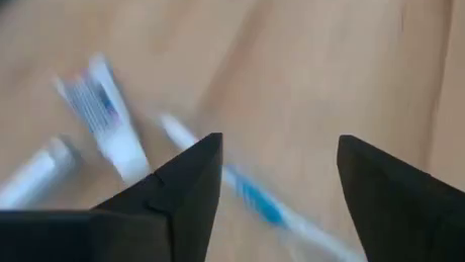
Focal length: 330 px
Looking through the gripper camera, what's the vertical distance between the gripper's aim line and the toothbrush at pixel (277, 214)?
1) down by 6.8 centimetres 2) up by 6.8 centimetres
1) down by 6.8 centimetres
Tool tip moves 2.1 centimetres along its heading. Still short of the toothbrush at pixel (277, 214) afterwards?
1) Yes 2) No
1) Yes
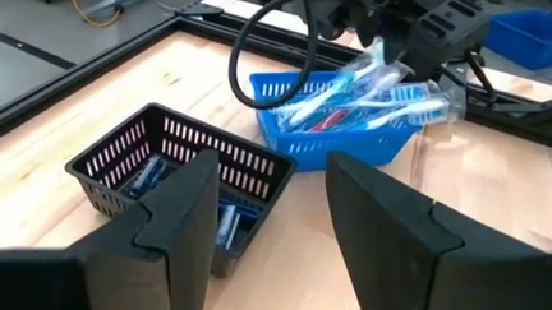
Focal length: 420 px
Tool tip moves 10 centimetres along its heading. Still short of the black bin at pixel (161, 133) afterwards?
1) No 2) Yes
2) Yes
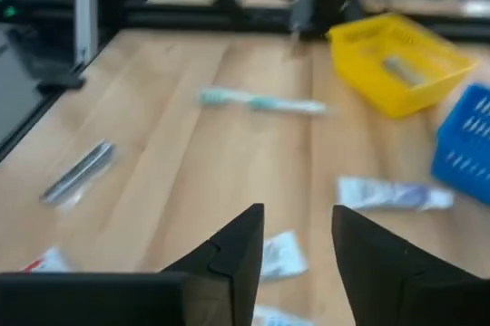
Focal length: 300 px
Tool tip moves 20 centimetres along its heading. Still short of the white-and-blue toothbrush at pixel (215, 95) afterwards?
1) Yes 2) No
1) Yes
